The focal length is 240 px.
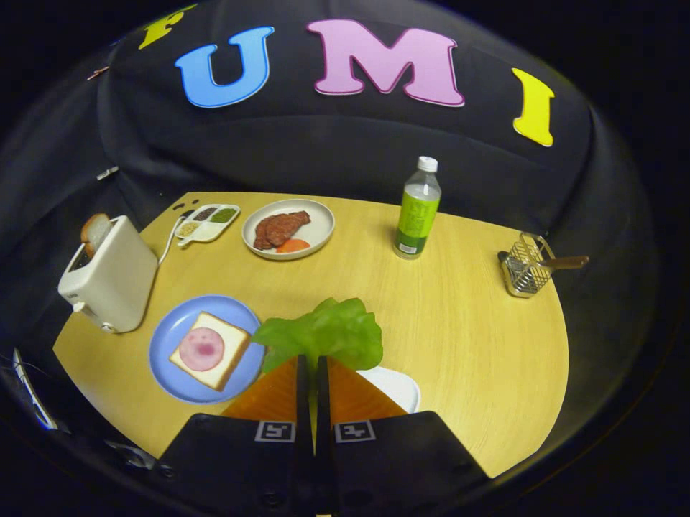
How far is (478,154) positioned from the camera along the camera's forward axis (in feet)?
1.636

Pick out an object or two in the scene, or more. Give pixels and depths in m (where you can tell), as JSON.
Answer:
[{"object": "white plate", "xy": [320, 222], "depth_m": 0.528}, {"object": "blue plate", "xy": [174, 337], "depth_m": 0.283}, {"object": "white toaster", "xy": [109, 276]}, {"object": "white tray", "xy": [397, 385], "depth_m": 0.253}, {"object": "green-labelled bottle", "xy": [417, 210], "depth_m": 0.367}, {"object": "round wooden table", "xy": [461, 345], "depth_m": 0.313}]

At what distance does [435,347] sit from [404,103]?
589 millimetres

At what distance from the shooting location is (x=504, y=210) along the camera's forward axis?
611 millimetres

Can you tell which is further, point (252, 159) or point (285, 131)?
point (252, 159)

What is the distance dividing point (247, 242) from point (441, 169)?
1.749ft

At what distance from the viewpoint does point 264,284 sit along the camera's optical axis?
1.305ft

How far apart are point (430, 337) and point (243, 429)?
32.7 cm

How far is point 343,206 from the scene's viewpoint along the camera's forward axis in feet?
1.969

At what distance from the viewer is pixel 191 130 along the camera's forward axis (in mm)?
528

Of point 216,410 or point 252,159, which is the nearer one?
point 216,410

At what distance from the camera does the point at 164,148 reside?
585 mm

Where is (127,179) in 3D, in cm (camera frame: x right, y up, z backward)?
(-91.5, 42.0, -62.9)

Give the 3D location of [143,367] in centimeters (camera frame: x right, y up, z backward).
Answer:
(-32.9, -20.8, -24.1)

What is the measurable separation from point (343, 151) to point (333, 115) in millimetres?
120

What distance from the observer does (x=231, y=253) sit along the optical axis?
45.8 centimetres

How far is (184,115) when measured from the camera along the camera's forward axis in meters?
0.477

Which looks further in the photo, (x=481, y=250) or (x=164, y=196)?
(x=164, y=196)
